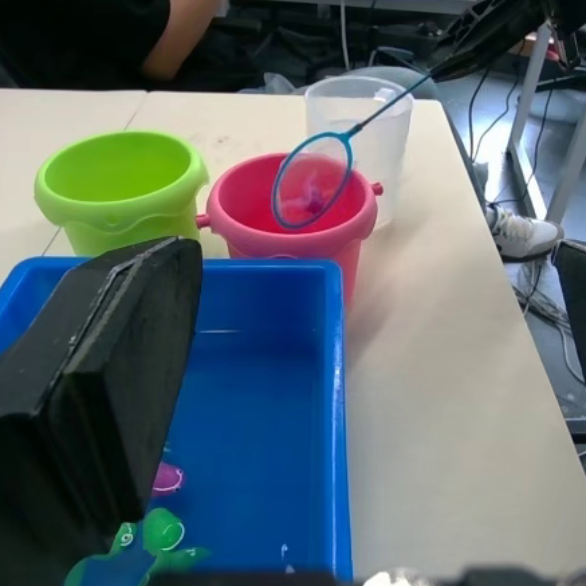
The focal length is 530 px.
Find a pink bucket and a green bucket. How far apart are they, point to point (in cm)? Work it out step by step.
Pink bucket: at (239, 215), depth ≈ 37.8 cm
Green bucket: at (102, 191), depth ≈ 40.9 cm
Offset across the image ≈ 11.6 cm
Depth offset = 40.9 − 37.8 = 3.1 cm
Distance = √(offset across the image² + depth offset²) = √(11.6² + 3.1²) = 12.0 cm
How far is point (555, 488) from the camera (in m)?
0.308
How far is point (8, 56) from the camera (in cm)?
86.2
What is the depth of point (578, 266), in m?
0.093
